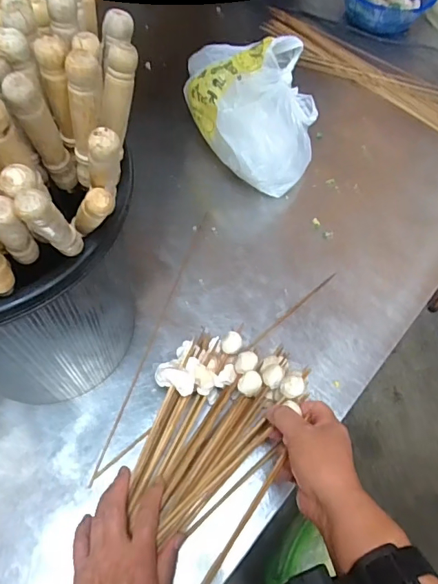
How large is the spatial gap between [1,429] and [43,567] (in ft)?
0.502

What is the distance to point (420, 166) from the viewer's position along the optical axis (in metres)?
0.780

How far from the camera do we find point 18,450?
518mm

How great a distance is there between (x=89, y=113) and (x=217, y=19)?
0.830 m

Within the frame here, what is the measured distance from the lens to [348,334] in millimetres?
605

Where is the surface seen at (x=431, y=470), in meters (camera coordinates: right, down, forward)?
(0.596, 0.500, 1.316)

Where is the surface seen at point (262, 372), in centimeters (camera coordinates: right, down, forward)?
(4.6, 8.6, 49.6)

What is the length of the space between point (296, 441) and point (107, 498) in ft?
0.641

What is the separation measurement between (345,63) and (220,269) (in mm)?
532

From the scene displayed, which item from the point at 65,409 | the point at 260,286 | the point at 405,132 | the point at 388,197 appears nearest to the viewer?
the point at 65,409

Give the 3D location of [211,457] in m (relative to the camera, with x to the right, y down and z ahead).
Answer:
(-0.008, 0.170, 0.482)

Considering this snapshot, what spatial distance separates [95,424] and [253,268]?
28.8 cm

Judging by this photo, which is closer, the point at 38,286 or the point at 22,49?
the point at 22,49

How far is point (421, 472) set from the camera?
4.290 feet

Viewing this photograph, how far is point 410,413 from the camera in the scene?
4.541ft

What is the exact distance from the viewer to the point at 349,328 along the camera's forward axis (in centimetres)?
60.8

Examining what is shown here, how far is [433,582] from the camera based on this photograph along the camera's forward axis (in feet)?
1.049

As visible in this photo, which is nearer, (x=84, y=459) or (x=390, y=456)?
(x=84, y=459)

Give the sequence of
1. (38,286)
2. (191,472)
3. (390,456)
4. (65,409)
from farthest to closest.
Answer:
(390,456) > (65,409) > (191,472) > (38,286)

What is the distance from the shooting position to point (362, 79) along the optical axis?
0.869 metres

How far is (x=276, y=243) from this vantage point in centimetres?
67.4

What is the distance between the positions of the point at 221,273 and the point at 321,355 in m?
0.173

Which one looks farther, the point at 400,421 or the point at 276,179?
the point at 400,421
